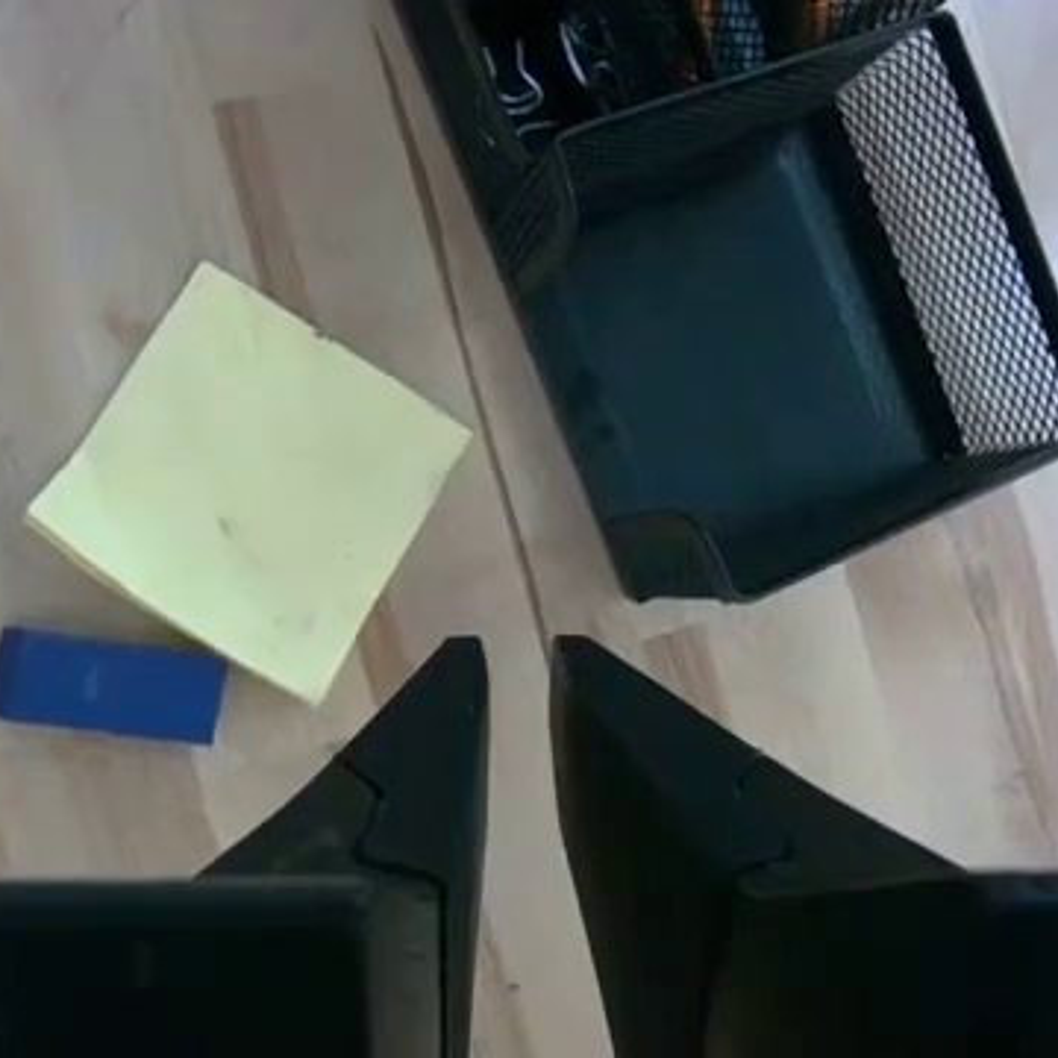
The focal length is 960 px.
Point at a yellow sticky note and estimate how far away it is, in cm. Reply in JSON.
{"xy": [236, 501], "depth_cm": 22.2}
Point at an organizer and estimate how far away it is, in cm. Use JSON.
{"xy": [765, 248], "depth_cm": 25.4}
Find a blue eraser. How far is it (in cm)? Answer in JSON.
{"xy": [86, 686], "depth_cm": 20.9}
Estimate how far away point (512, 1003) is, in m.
0.23
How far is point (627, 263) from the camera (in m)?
0.25
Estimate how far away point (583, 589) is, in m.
0.24
